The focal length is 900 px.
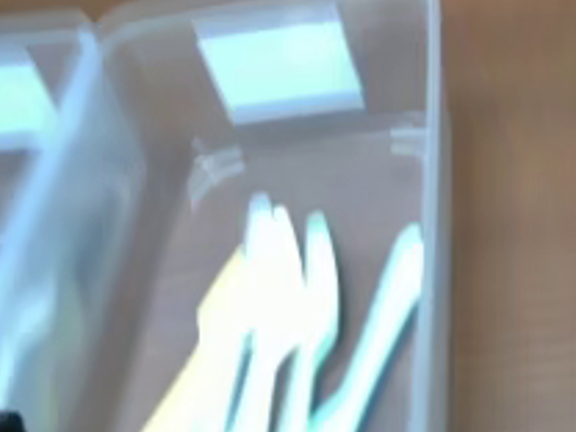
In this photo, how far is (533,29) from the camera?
0.540 metres

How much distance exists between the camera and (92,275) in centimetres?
50.1

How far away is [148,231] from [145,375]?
0.305 feet

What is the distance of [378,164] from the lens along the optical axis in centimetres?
50.4

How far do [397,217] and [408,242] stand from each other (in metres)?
0.021

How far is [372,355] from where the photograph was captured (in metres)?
0.424

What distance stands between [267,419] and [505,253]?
138mm

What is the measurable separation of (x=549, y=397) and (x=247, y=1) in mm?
251

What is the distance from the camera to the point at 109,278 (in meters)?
0.516

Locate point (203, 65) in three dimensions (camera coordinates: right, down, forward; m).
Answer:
(-0.045, -0.085, 0.511)

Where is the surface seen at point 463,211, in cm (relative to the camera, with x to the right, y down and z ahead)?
(9.4, -0.2, 47.1)

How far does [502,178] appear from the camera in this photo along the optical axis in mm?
475

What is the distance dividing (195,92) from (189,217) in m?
0.071

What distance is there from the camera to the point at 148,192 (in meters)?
0.548

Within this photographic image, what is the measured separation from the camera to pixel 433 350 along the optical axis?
1.275 feet

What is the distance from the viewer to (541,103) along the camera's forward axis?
1.638 ft

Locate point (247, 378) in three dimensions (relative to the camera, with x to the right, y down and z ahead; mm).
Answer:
(-16, 75, 443)
